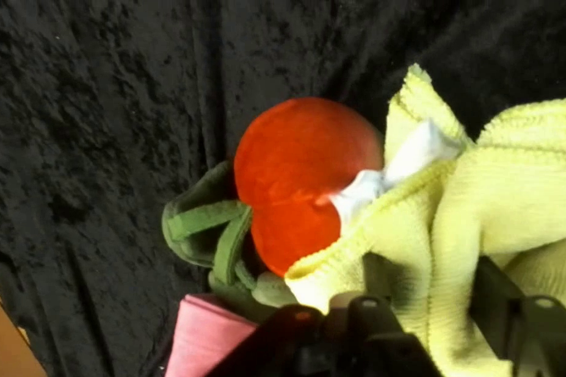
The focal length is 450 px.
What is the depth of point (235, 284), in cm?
19.8
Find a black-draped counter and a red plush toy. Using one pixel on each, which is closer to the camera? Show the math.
Black-draped counter: at (74, 152), depth ~ 34.0 cm
Red plush toy: at (304, 162), depth ~ 16.1 cm
Comparison: 16.1 < 34.0
Closer to the camera: red plush toy
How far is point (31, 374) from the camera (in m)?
0.557
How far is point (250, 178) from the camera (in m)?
0.172
